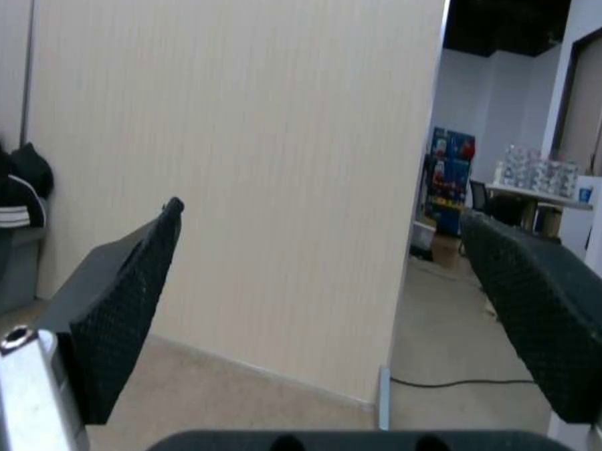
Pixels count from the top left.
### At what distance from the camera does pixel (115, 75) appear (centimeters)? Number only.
104.2

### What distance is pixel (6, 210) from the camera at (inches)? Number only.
36.5

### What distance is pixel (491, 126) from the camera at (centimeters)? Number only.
550.6

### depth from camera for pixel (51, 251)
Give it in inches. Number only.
44.0

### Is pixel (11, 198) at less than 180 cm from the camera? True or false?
true

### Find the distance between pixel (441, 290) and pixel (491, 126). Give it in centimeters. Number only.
397.2

